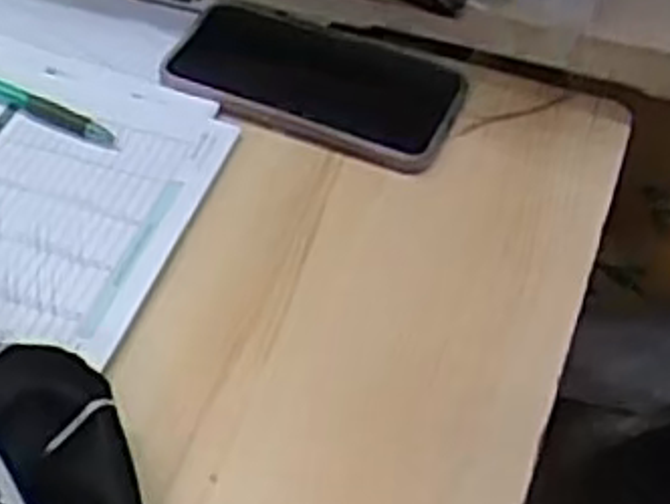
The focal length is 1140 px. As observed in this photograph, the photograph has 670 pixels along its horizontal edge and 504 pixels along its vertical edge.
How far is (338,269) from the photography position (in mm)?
580

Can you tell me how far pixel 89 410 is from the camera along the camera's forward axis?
467mm

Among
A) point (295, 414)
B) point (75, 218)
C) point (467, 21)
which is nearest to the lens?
point (295, 414)

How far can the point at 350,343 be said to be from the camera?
54.9cm

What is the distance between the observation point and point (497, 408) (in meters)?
0.528

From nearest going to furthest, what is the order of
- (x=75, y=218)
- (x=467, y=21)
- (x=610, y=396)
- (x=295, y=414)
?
1. (x=295, y=414)
2. (x=75, y=218)
3. (x=467, y=21)
4. (x=610, y=396)

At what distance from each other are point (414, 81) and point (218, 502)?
28.5cm

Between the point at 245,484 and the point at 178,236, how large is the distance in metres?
0.143

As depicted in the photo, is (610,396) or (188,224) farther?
(610,396)

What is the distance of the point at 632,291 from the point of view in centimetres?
94.1

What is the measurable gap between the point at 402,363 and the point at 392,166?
0.127m

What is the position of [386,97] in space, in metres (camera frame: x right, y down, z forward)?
(0.029, -0.089, 0.658)

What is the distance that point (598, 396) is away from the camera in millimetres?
1006

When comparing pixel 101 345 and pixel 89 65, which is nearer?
pixel 101 345

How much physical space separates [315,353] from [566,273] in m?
0.136

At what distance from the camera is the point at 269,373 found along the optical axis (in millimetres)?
532

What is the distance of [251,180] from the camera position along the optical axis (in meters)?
0.613

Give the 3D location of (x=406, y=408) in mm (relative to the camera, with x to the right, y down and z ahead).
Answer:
(32, 72, 528)

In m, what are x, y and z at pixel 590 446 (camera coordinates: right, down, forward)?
(0.227, 0.174, 1.042)

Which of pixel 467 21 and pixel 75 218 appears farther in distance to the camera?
pixel 467 21

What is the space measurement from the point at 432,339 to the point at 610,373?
1.554ft

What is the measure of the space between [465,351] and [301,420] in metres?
0.087

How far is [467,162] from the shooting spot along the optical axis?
0.630 meters
